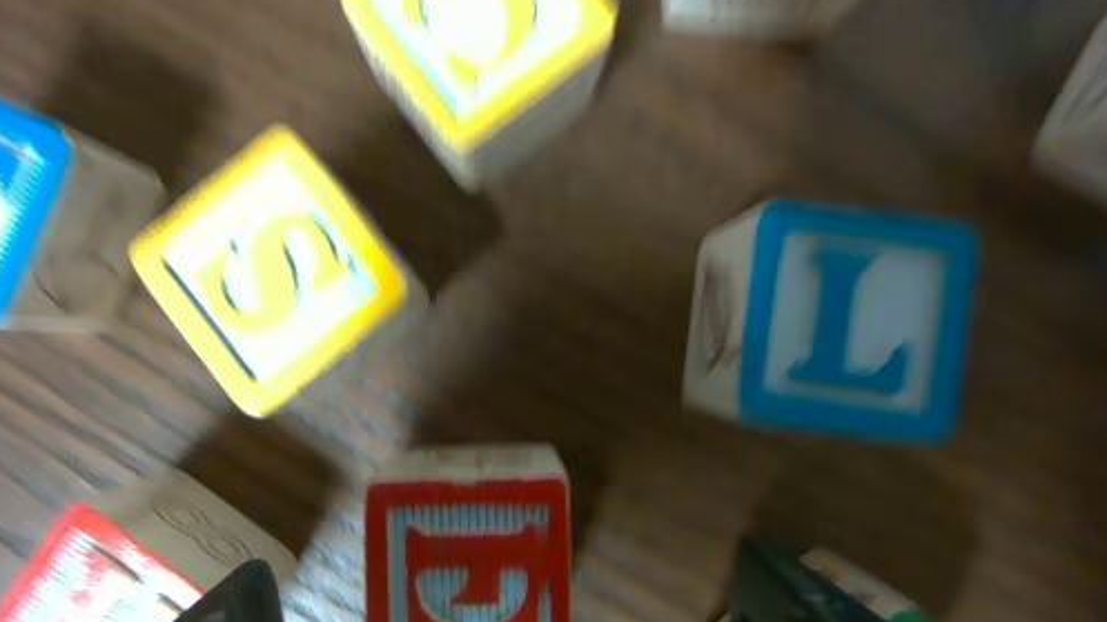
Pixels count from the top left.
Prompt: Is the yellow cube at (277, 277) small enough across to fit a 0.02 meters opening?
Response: No

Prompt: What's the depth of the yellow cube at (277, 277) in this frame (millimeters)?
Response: 101

